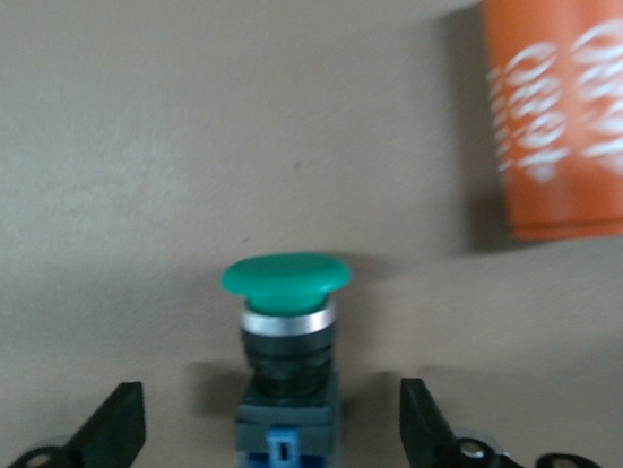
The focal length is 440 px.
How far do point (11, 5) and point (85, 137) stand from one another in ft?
0.190

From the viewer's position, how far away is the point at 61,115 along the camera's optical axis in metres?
0.162

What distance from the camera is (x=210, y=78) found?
0.155m

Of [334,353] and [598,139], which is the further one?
[334,353]

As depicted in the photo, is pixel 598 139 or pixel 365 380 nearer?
pixel 598 139

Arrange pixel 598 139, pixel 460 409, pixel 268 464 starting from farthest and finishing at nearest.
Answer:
1. pixel 460 409
2. pixel 268 464
3. pixel 598 139

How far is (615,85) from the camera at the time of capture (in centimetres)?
10.7

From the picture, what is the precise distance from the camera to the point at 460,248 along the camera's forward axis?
0.496 feet

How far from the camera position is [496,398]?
0.153m

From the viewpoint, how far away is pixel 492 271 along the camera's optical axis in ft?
0.494

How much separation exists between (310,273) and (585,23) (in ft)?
0.318

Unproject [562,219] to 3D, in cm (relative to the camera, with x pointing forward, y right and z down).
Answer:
(11.7, 6.7, -0.4)

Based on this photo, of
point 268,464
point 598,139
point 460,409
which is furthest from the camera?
point 460,409

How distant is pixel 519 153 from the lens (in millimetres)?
124

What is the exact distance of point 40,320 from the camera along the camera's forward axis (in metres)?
0.168

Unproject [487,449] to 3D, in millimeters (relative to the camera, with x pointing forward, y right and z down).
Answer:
(106, 42, 52)

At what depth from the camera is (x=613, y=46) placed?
107mm

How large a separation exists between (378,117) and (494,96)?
0.037 meters

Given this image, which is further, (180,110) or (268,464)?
(180,110)

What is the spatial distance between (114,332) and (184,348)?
2.8cm

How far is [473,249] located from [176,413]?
0.407 ft

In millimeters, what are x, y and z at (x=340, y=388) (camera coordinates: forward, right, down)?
(158, 10, 55)

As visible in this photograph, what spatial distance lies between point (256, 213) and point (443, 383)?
89 mm
